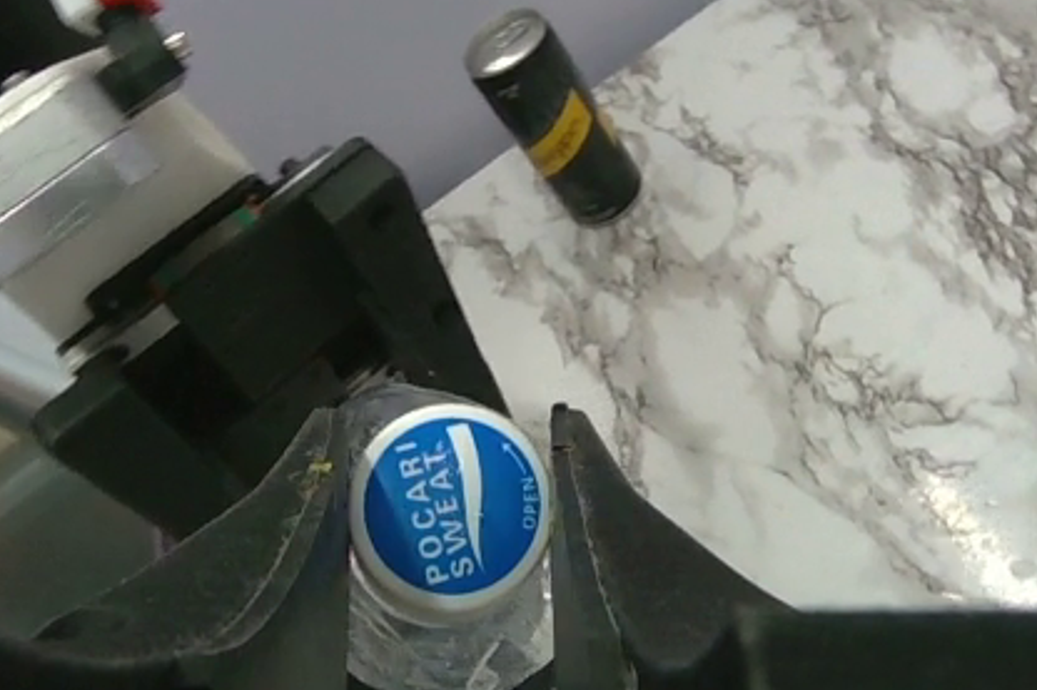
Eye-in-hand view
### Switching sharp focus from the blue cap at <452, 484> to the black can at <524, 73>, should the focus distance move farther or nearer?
Farther

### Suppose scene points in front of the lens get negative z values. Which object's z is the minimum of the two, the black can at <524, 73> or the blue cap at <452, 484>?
The black can

